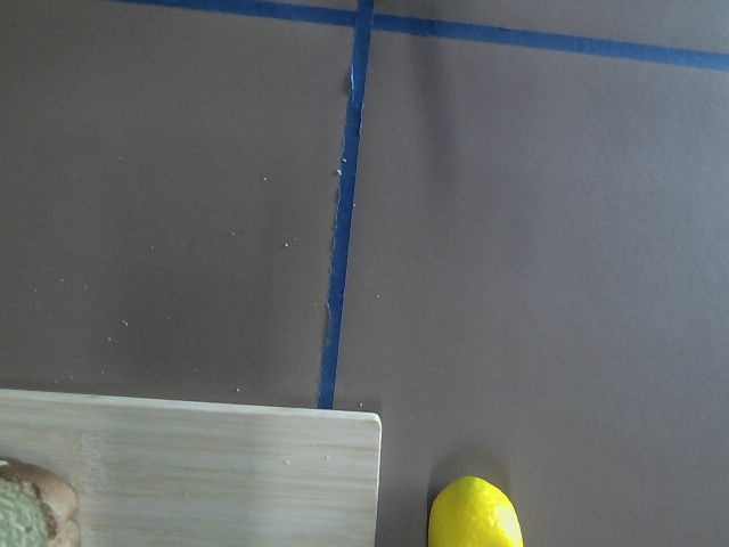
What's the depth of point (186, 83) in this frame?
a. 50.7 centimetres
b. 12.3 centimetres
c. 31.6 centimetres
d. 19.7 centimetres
c. 31.6 centimetres
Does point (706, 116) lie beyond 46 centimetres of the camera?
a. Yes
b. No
b. No
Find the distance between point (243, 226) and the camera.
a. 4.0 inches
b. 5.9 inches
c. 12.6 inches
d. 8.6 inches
c. 12.6 inches
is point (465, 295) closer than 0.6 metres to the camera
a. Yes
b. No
a. Yes
